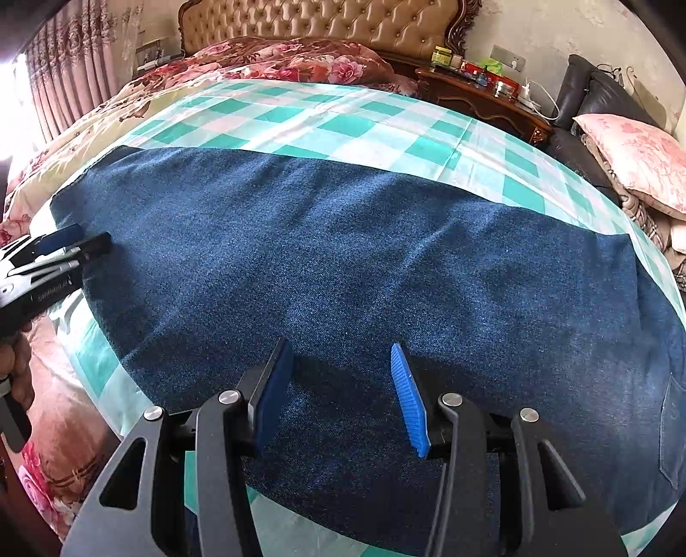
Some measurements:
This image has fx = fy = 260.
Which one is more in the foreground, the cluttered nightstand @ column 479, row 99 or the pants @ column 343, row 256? The pants
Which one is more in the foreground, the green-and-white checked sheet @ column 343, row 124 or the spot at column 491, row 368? The spot at column 491, row 368
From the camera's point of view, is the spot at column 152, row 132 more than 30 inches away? No
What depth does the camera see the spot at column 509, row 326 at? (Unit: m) Approx. 0.136 meters
